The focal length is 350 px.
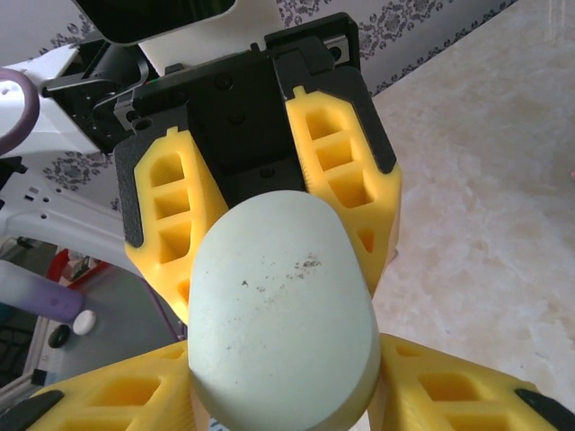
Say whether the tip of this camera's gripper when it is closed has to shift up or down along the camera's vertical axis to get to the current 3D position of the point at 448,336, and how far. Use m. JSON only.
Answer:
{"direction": "down", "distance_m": 0.092}

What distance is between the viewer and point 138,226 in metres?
0.101

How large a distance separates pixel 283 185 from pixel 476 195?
0.389m

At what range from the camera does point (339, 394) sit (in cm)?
6.3

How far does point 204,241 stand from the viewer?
85 millimetres

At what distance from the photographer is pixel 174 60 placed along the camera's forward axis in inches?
5.16

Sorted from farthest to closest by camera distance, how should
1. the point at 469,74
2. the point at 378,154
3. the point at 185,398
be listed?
the point at 469,74, the point at 378,154, the point at 185,398

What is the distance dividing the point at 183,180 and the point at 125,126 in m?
0.053

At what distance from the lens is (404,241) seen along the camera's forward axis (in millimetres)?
472

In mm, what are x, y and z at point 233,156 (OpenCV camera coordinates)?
(-23, -26, 148)

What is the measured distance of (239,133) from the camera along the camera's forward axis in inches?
5.54

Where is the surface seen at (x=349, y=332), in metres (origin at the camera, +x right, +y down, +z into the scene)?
(0.012, 0.022, 0.068)

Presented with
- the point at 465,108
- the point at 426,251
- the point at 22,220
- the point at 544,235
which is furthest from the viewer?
the point at 465,108

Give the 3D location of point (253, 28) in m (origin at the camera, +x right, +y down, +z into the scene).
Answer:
(-0.012, -0.069, 0.128)

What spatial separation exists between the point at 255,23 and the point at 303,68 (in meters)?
0.030

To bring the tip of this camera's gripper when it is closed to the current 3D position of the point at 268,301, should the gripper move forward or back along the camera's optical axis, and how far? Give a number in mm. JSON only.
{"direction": "back", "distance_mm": 21}

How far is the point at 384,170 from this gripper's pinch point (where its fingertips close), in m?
0.055

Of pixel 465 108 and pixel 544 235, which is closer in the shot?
pixel 544 235

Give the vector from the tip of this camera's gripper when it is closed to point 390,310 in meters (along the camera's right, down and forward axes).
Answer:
(0.125, 0.076, 0.338)

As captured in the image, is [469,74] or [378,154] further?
[469,74]

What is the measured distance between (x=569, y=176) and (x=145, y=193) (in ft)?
1.587

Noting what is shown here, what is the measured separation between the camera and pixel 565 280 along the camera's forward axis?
1.171 feet

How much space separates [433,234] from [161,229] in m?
0.422

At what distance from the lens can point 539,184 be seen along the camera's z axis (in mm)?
422

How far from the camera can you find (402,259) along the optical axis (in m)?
0.458

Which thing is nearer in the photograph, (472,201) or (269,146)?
(269,146)

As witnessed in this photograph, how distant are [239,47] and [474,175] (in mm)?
435
